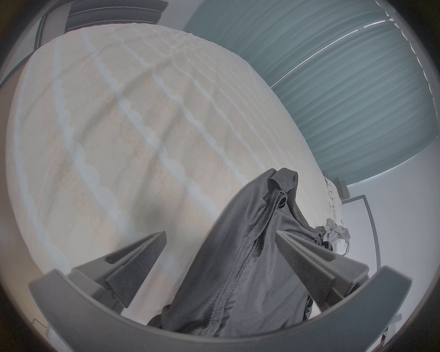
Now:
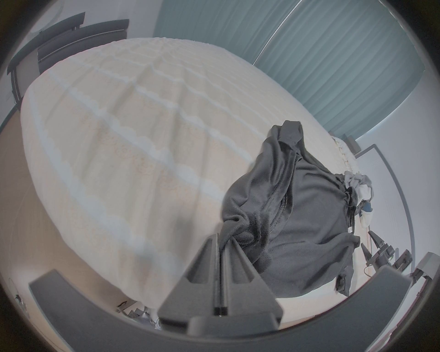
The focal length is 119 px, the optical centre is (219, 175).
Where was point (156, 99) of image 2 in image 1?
[136, 125]
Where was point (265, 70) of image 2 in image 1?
[280, 96]
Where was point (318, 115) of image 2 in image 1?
[317, 153]
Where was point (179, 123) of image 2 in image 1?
[152, 170]
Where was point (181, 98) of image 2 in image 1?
[168, 127]
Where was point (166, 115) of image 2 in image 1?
[140, 155]
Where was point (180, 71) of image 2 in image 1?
[184, 84]
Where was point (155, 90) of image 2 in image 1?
[140, 108]
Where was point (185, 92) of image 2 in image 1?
[177, 118]
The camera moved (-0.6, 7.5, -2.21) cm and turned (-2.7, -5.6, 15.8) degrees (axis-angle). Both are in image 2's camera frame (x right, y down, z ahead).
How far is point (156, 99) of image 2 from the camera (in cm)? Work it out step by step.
Match in image 1: (136, 125)
Lens distortion: too large to triangulate
Estimated depth ≈ 14.4 cm
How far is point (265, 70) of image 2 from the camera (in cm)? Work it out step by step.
Match in image 1: (280, 96)
Lens distortion: too large to triangulate
Estimated depth ≈ 106.7 cm
